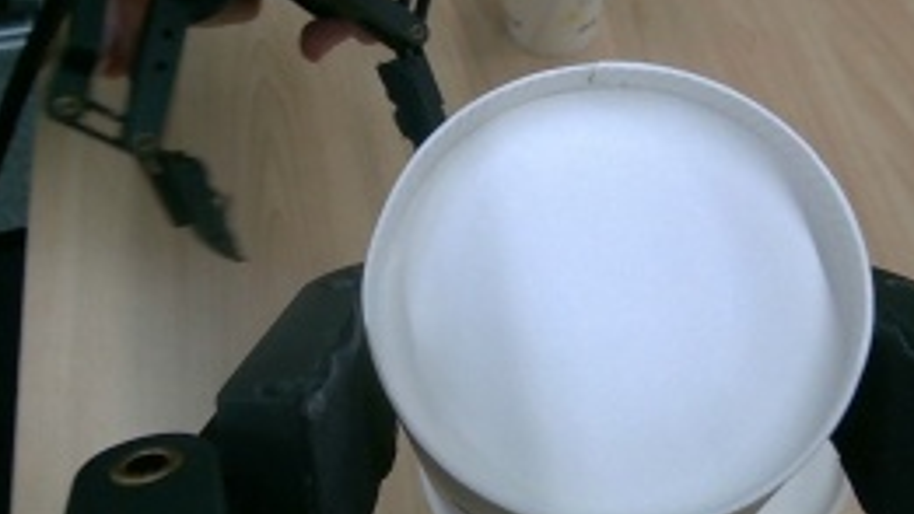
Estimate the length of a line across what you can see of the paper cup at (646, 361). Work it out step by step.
True span ≈ 5.3 cm
Edge pixels: (415, 160), (785, 481)
Span in the image = sqrt((785 - 415)^2 + (481 - 160)^2) = 490 px
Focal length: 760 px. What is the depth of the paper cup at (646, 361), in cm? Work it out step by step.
Distance = focal length * true span / span in the image = 760 * 5.3 / 490 = 8.2 cm
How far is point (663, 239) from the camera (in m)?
0.086
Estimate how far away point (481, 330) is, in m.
0.082
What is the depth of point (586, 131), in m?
0.091
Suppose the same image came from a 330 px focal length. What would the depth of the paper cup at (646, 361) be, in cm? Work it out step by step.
Distance = focal length * true span / span in the image = 330 * 5.3 / 490 = 3.6 cm
